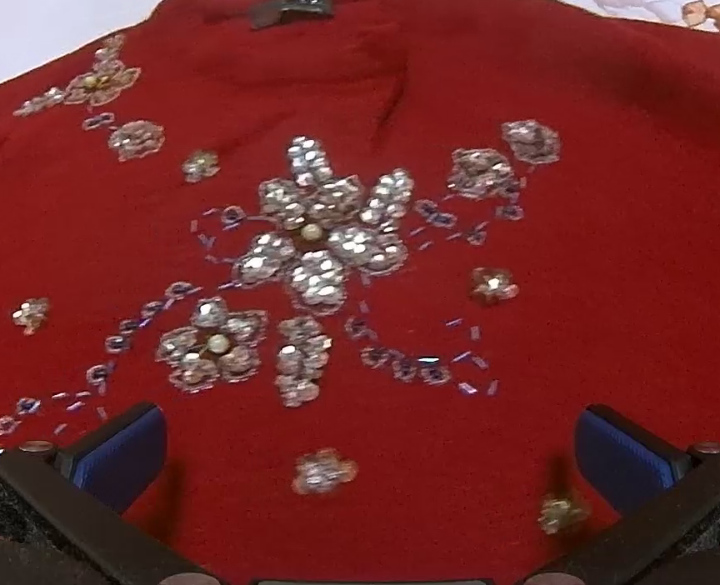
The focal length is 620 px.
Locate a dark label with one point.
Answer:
(289, 5)

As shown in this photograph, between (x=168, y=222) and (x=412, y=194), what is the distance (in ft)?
0.281

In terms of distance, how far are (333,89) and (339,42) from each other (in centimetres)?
3.0

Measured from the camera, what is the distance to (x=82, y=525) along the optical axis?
0.074 meters

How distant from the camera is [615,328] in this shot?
0.176 metres

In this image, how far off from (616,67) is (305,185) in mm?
139

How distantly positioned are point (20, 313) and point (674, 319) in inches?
8.57

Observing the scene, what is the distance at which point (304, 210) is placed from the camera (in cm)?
20.8

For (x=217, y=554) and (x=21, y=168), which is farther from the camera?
(x=21, y=168)

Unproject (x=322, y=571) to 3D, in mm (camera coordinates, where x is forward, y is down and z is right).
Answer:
(147, 71, -10)

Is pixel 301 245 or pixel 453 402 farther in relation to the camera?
pixel 301 245

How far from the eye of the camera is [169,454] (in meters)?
0.167

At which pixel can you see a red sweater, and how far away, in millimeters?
[373,200], 207 millimeters

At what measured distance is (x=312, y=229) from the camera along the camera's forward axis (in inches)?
8.01

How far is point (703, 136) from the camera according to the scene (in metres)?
0.213

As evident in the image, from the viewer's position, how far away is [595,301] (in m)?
0.182

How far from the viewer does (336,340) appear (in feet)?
0.600

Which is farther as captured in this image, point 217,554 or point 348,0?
point 348,0

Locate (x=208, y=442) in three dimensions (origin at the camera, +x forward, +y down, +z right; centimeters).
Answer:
(16.8, 4.2, -4.2)
